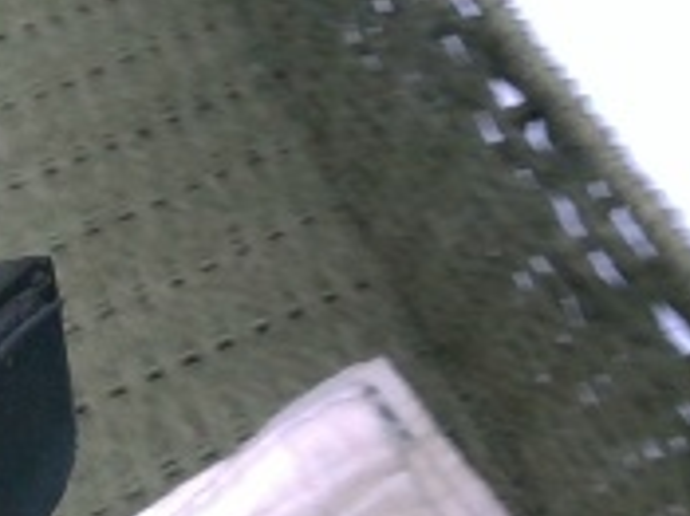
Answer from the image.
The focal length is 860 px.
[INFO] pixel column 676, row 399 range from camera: 5.4 in.
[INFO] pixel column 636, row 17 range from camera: 12.0 in.
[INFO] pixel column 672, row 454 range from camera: 5.7 in.
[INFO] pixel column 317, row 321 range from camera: 9.6 in.
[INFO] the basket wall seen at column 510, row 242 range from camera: 6.7 in.
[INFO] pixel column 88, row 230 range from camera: 10.1 in.
